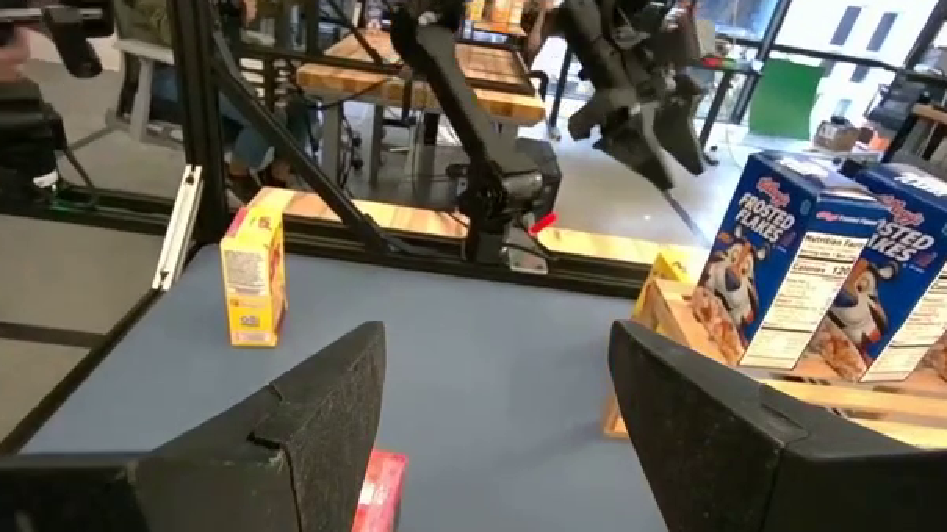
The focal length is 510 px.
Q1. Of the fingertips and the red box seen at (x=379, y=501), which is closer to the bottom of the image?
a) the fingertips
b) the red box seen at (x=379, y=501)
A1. b

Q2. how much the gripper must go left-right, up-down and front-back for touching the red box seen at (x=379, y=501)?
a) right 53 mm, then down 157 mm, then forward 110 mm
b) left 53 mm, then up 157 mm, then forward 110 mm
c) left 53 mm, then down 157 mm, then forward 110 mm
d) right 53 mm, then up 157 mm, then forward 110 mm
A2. c

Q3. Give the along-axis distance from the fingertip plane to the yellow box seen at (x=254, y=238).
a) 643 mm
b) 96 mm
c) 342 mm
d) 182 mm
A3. c

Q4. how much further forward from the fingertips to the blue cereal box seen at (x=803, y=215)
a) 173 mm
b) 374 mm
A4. a

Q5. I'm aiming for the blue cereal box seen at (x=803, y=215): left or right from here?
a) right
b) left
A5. a

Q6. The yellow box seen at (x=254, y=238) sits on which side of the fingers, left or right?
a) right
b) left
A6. b

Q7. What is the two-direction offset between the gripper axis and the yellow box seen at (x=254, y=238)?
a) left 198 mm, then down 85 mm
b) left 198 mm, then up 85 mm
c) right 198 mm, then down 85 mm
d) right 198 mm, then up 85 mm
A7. a

